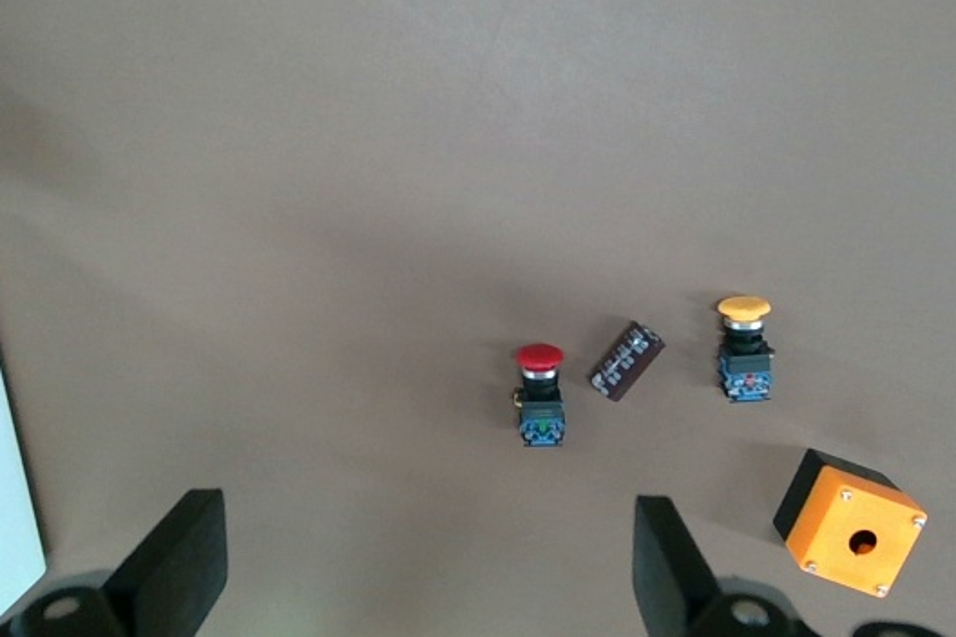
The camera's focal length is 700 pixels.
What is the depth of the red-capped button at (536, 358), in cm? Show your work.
Physical span ≈ 3.7 cm
Endpoints: (516, 358), (564, 358)
Span in pixels = 564 − 516 = 48 px
Depth = focal length × physical span / span in pixels = 700 × 3.7 / 48 = 54.0 cm
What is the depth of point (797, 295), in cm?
56.2
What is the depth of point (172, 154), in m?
0.569
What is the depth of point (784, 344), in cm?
57.0
